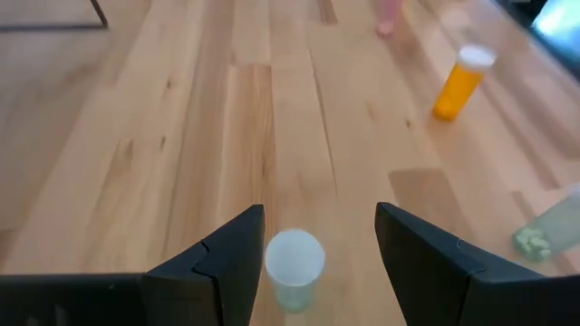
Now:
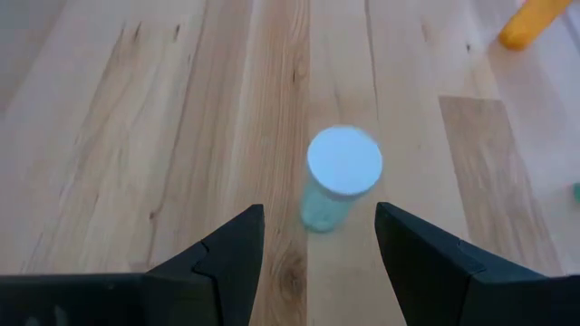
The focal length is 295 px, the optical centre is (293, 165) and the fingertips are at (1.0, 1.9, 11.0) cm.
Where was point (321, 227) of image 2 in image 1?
[293, 307]
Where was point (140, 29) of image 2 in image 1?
[132, 144]
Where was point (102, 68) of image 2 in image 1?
[101, 182]
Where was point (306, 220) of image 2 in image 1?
[281, 302]
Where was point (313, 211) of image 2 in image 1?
[284, 296]
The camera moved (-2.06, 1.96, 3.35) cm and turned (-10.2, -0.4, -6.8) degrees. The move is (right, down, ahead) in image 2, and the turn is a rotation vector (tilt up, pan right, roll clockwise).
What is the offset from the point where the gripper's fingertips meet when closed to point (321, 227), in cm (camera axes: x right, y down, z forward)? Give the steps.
In image 1: (293, 307)
Lens distortion: small
With the camera's turn undone = (293, 307) rotated by (10.2, 0.4, 6.8) degrees = (282, 246)
Shift in x = 282 - 321 = -39 px
Pixels from centre = 282 - 293 = -11 px
Depth = (focal length * move right - pixels from centre * move ahead) / shift = (295 * (-2.06) - (-11) * 3.35) / (-39) = (-607.7 - (-36.85)) / (-39) = -570.85 / (-39) = 14.6 cm
Right of the camera = (x - centre x) * depth / focal length = (321 - 293) * 14.6 / 295 = 1.4 cm
Down from the camera = (y - centre y) * depth / focal length = (227 - 165) * 14.6 / 295 = 3.1 cm
Offset = (right, down, depth) - fingertips = (1.4, 3.1, 14.6) - (1.0, 1.9, 11.0) = (0.4, 1.2, 3.6) cm
If I closed now, would that point be between the fingertips? no
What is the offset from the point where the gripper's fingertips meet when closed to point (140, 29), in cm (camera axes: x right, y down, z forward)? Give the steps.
In image 1: (132, 144)
Lens distortion: small
With the camera's turn undone = (132, 144) rotated by (10.2, 0.4, 6.8) degrees = (136, 71)
Shift in y = 71 - 29 = 42 px
Pixels from centre = 71 - 165 = -94 px
Depth = (focal length * move down - pixels from centre * move ahead) / shift = (295 * 1.96 - (-94) * 3.35) / 42 = (578.2 - (-314.9)) / 42 = 893.1 / 42 = 21.3 cm
Right of the camera: about -11.2 cm
Down from the camera: about -10.0 cm
Offset = (right, down, depth) - fingertips = (-11.2, -10.0, 21.3) - (1.0, 1.9, 11.0) = (-12.2, -11.9, 10.3) cm
If I closed now, would that point be between the fingertips? no
